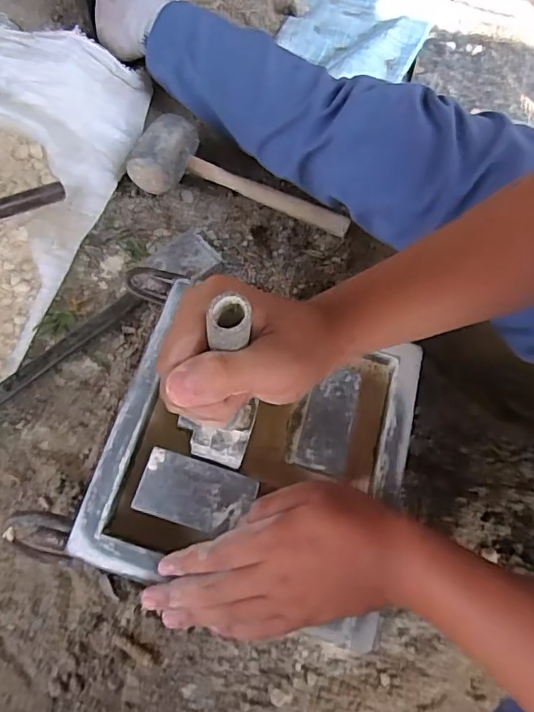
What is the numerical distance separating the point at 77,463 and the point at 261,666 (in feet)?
0.839

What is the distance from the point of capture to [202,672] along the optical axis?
540 mm

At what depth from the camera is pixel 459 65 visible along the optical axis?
2.477 feet

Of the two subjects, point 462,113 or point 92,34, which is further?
point 92,34

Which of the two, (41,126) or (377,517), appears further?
(41,126)

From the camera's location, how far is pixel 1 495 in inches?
22.08

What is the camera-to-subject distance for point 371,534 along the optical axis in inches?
15.69

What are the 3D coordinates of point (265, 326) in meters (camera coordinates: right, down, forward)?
(-0.001, -0.019, 0.286)

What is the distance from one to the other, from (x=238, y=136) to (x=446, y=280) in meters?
0.436

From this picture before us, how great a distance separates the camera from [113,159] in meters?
0.670

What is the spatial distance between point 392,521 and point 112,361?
13.77 inches

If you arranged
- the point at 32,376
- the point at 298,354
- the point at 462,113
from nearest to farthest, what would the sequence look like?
the point at 298,354, the point at 462,113, the point at 32,376

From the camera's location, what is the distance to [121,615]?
1.788 ft

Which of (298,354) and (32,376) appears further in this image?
(32,376)

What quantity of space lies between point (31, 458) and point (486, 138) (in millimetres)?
549

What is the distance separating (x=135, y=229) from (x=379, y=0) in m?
0.566

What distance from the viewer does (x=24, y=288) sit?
612 mm

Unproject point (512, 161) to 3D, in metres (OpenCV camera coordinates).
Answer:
(0.216, -0.173, 0.443)

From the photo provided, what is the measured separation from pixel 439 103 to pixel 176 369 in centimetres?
39.6

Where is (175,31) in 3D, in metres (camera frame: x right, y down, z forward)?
(-0.122, -0.429, 0.634)

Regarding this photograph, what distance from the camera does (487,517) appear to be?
575mm

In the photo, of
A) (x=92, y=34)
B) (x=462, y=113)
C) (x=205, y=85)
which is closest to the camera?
(x=462, y=113)

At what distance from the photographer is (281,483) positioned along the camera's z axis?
0.486 m
